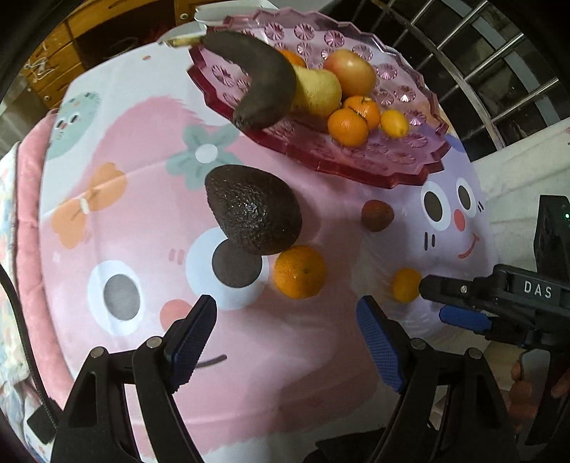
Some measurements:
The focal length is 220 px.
What is the direct line distance between point [231, 140] and point [336, 116], in cm?
=> About 9.9 cm
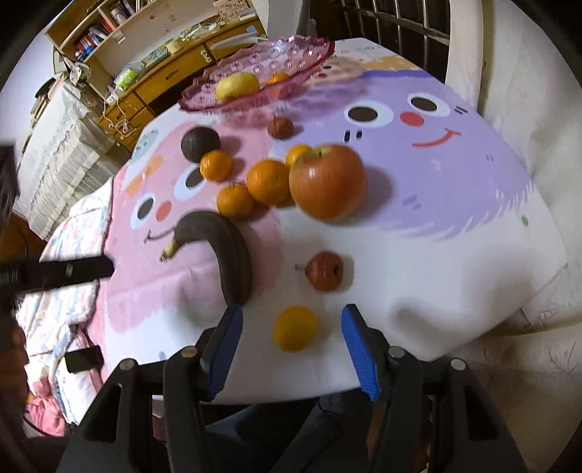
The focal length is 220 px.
What is the direct line distance between point [103, 275] and point [331, 389], in cm?
=> About 19.3 cm
